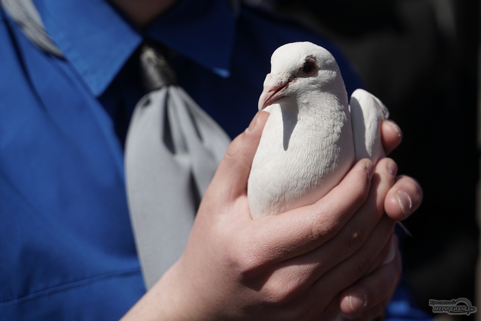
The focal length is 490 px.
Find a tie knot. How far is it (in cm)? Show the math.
Position in the image: (155, 67)
Edge pixels: (148, 40), (161, 87)
Size in the image = sqrt((161 - 148)^2 + (87 - 40)^2) = 49 px
Real size: about 3.7 cm
Distance from the camera = focal length * real size / size in the image = 490 * 3.7 / 49 = 37.0 cm
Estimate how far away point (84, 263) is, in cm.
32.7
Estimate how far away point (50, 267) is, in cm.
31.9
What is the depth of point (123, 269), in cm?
33.8
